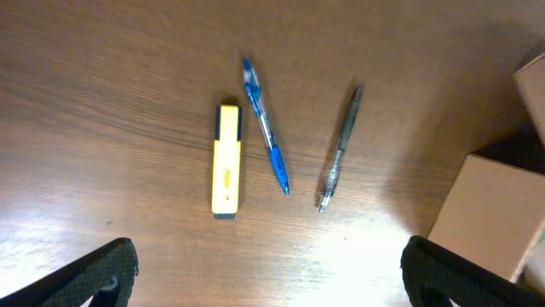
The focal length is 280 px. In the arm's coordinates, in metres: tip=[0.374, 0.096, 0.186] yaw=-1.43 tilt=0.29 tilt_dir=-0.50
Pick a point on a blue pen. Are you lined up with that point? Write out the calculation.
Blue pen: at (250, 77)
Spot straight below the gripper: (239, 147)
Error right in the picture ≈ 0.010 m
Error up in the picture ≈ 0.066 m
Picture right, in the arm's axes = (cos(yaw), sin(yaw)) = (cos(-1.43), sin(-1.43)) = (0.140, -0.990)
Picture up, in the arm's axes = (-sin(yaw), cos(yaw)) = (0.990, 0.140)
Move = error right * picture right + error up * picture up = 0.010 * (0.140, -0.990) + 0.066 * (0.990, 0.140) = (0.067, -0.001) m
Target = tip + move = (0.374, 0.096) + (0.067, -0.001) = (0.441, 0.095) m
Length of the move = sqrt(0.067^2 + (-0.001)^2) = 0.067 m
Lined up (within 0.02 m)? 0.067 >= 0.02, so no
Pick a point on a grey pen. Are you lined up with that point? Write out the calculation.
Grey pen: at (349, 122)
Spot straight below the gripper: (239, 147)
Error right in the picture ≈ 0.117 m
Error up in the picture ≈ 0.023 m
Picture right, in the arm's axes = (cos(yaw), sin(yaw)) = (cos(-1.43), sin(-1.43)) = (0.140, -0.990)
Picture up, in the arm's axes = (-sin(yaw), cos(yaw)) = (0.990, 0.140)
Move = error right * picture right + error up * picture up = 0.117 * (0.140, -0.990) + 0.023 * (0.990, 0.140) = (0.039, -0.113) m
Target = tip + move = (0.374, 0.096) + (0.039, -0.113) = (0.413, -0.017) m
Length of the move = sqrt(0.039^2 + (-0.113)^2) = 0.120 m
Lined up (within 0.02 m)? 0.120 >= 0.02, so no
